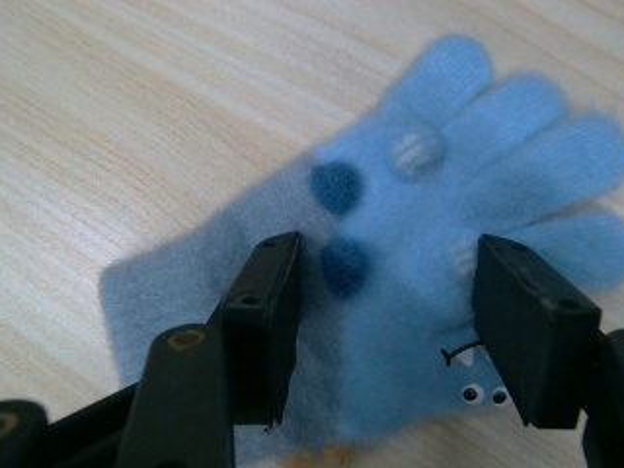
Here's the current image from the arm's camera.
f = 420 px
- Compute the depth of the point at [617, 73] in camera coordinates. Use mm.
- 106 mm
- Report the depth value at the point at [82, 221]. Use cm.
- 12.3 cm
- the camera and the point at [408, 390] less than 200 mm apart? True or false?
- true
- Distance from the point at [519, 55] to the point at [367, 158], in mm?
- 50 mm
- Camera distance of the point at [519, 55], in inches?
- 4.3 in
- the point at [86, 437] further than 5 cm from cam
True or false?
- true
